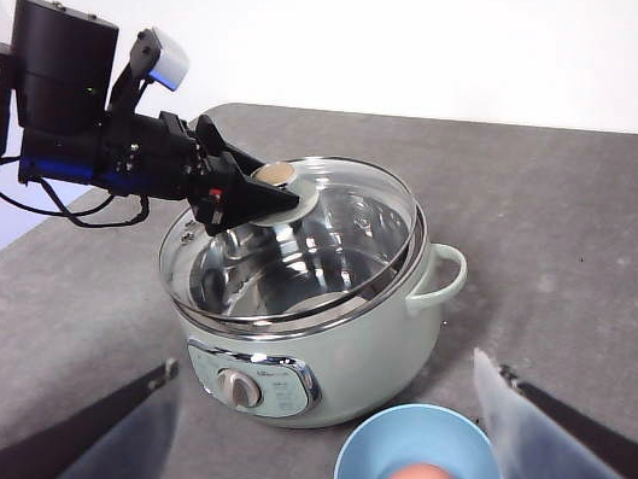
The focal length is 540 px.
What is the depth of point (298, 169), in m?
0.536
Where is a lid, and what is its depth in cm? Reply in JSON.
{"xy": [293, 264], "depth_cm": 56.3}
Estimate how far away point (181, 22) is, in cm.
103.7
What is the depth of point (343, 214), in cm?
54.1
